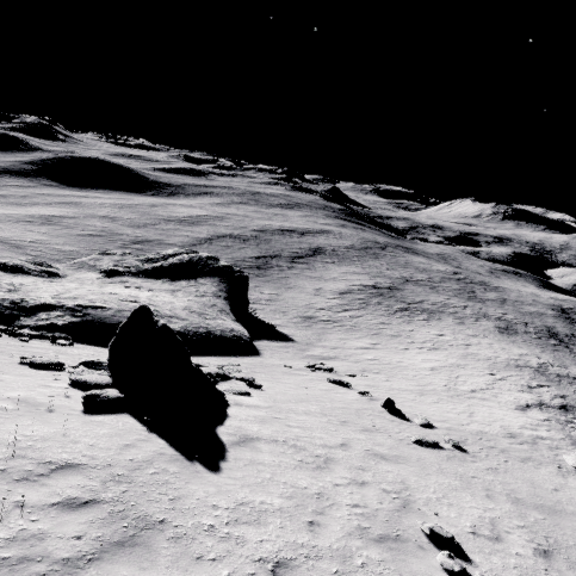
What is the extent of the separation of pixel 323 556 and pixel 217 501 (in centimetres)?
210

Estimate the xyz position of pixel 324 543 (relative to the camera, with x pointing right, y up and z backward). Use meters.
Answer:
(0.67, -4.47, -6.70)

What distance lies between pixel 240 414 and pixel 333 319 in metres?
30.8

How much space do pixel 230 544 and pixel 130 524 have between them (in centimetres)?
156

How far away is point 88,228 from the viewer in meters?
67.7

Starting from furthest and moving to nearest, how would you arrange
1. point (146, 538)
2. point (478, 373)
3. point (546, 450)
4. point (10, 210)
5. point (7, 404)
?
point (10, 210)
point (478, 373)
point (546, 450)
point (7, 404)
point (146, 538)

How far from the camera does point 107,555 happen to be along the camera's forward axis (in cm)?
535

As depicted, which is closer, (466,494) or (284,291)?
(466,494)

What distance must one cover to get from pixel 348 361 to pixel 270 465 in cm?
1907

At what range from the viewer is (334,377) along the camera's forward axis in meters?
22.3

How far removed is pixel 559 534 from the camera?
896cm

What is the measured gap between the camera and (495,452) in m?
13.8

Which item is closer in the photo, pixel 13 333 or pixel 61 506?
pixel 61 506

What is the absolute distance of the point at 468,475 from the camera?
11239 mm

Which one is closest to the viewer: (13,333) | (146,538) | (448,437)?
(146,538)

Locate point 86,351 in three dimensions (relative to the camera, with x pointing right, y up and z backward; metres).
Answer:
(-9.47, -3.01, -18.82)

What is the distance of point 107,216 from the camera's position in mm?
81750

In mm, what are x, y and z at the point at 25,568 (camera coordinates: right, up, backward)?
(-3139, -3383, -4868)

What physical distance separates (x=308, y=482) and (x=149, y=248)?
5771 centimetres

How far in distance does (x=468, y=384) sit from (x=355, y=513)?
20.3 meters

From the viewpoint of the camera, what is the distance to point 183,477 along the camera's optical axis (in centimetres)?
761

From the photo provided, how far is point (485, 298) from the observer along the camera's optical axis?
192ft

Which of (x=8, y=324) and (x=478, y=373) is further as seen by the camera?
(x=478, y=373)
